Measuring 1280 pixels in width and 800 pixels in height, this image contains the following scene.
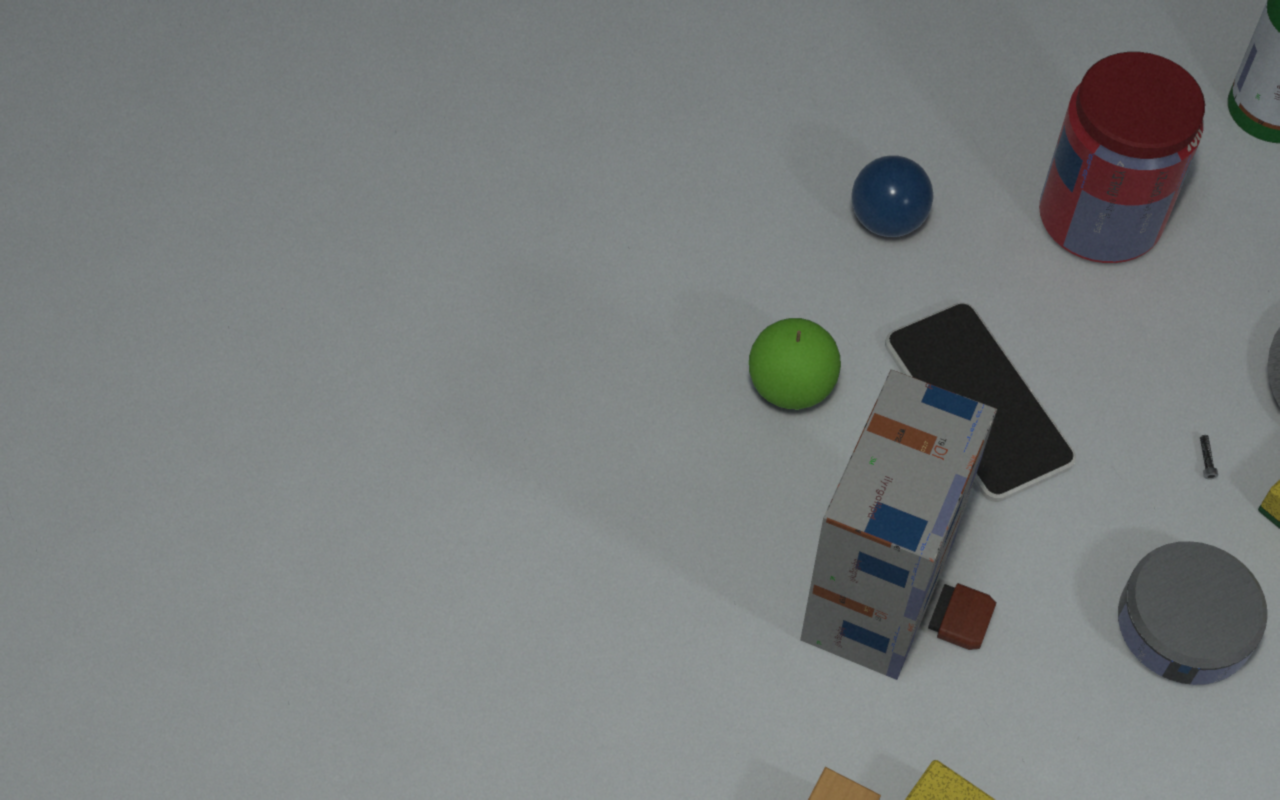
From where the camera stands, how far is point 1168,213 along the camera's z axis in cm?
129.2

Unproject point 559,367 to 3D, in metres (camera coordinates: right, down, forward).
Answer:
(-0.054, -0.022, 1.276)

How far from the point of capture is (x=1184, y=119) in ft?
4.004

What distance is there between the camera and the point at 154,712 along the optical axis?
1.147 meters

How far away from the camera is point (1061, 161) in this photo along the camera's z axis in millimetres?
1273

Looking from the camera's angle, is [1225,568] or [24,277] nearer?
[1225,568]

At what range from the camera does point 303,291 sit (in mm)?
1307

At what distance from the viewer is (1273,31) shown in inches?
51.32

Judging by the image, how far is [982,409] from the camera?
106.6cm

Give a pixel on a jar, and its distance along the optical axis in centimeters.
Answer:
(1122, 156), 122.4 centimeters

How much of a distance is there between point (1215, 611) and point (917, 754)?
20.2 centimetres

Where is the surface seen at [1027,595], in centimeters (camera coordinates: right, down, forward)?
(24.5, 12.3, 119.0)

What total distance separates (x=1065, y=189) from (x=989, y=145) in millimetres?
110

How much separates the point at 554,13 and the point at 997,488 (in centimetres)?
51.0

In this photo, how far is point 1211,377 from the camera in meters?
1.273

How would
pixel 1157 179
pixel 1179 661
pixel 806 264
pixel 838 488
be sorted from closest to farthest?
pixel 838 488
pixel 1179 661
pixel 1157 179
pixel 806 264

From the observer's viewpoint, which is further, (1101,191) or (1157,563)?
(1101,191)

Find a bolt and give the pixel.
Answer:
(1208, 458)

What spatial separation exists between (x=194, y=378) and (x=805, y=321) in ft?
1.351
